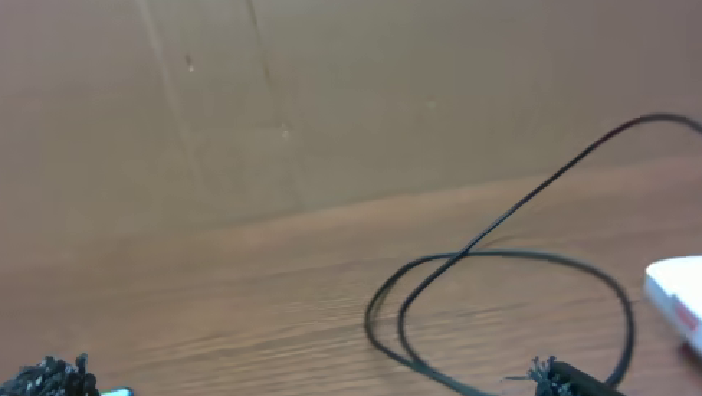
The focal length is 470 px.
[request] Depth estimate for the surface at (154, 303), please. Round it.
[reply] 0.50 m.
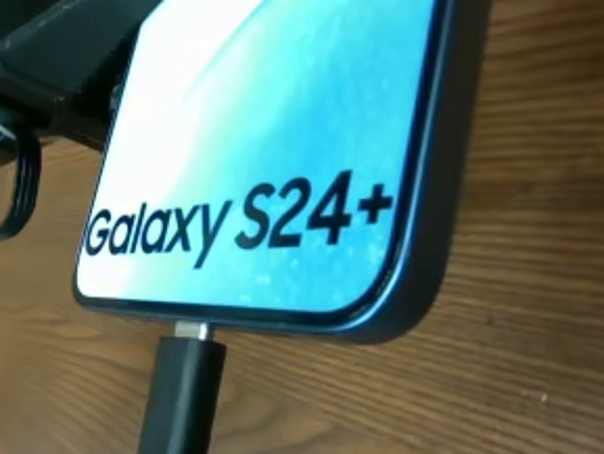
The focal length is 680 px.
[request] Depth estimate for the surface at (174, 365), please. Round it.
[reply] 0.09 m.
